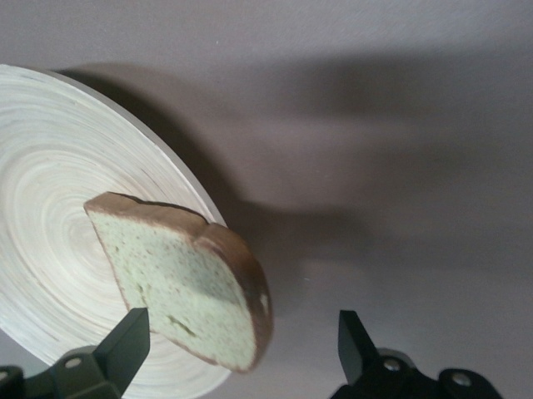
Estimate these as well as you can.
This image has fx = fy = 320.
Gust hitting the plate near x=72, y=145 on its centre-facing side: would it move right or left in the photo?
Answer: Left.
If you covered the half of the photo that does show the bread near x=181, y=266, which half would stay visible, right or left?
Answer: Right.
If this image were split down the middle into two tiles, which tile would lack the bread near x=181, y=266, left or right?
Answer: Right.
